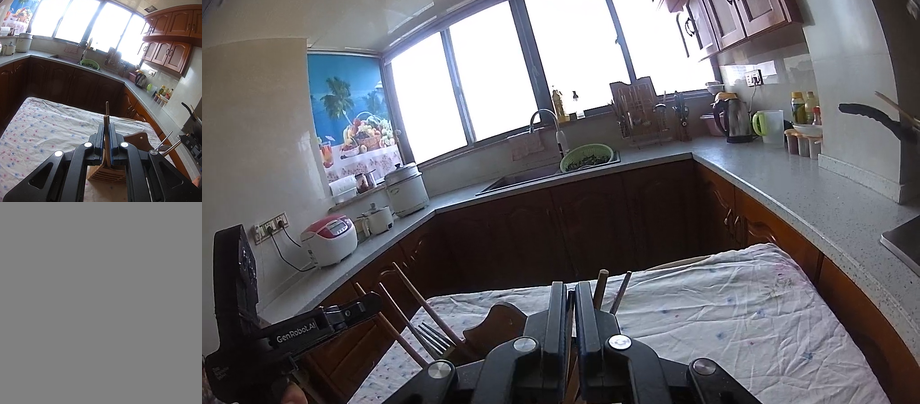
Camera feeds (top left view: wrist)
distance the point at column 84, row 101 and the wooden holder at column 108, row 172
1288 mm.
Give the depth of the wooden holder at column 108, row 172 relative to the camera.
165 mm.
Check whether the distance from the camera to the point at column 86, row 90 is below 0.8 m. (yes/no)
No.
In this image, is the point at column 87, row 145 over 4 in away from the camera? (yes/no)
No.
